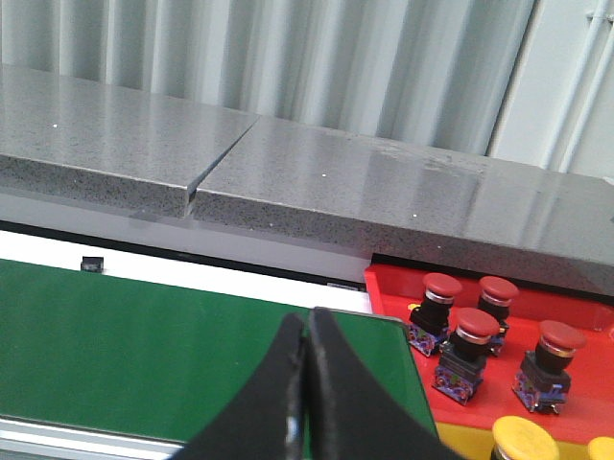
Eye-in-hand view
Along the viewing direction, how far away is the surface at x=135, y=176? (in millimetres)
It's 533 mm away.
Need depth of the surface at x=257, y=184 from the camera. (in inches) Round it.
Estimated at 23 in.
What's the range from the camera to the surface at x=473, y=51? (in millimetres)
Somewhere near 1074 mm.
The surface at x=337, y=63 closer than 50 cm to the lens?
no
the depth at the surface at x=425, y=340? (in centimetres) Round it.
I'd estimate 47 cm.
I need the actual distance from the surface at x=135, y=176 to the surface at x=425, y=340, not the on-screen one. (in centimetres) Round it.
Best guess: 36 cm.
